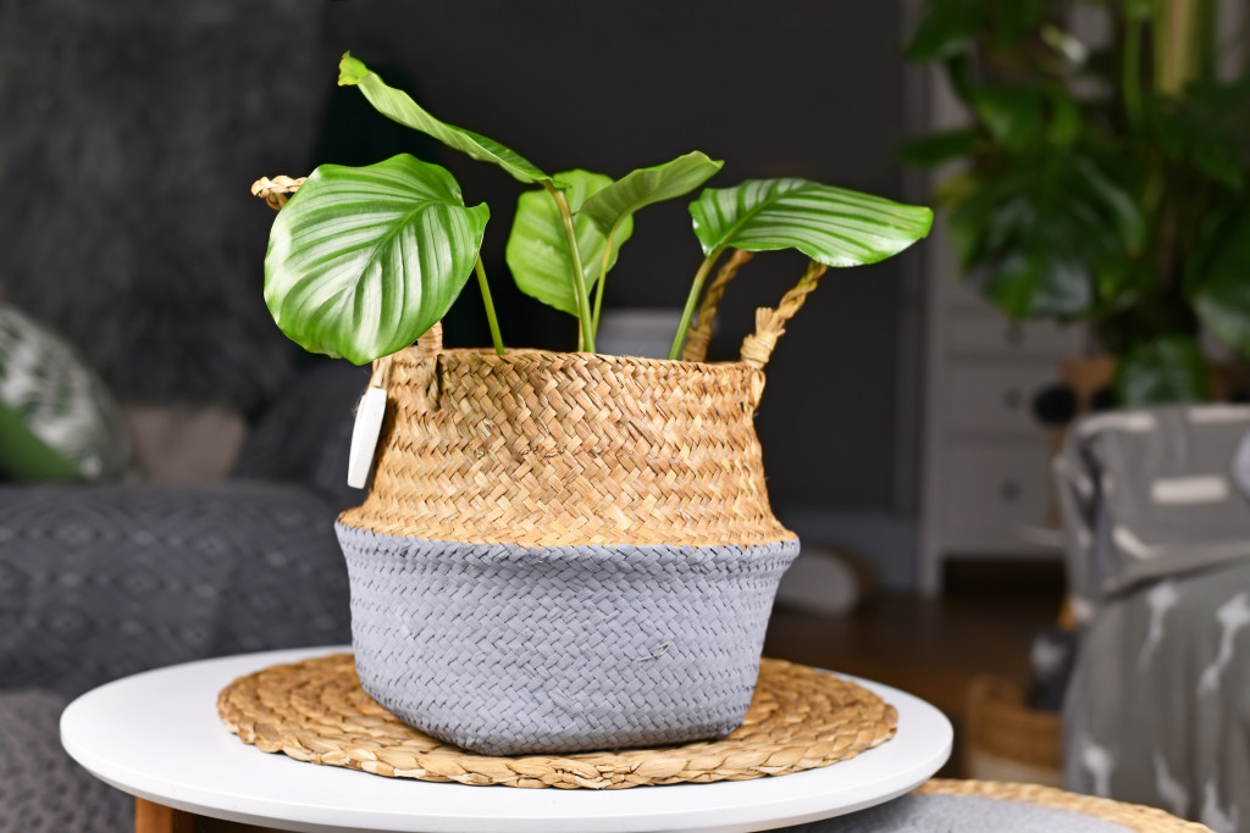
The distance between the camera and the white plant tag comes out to one hundred one centimetres.
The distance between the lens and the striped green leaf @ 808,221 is one hundred centimetres.
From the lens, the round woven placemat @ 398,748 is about ninety-seven centimetres away.
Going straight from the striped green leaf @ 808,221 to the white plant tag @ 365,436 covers twenty-seven centimetres.
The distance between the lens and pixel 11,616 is one hundred thirty-nine centimetres.
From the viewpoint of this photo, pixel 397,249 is ninety centimetres away.
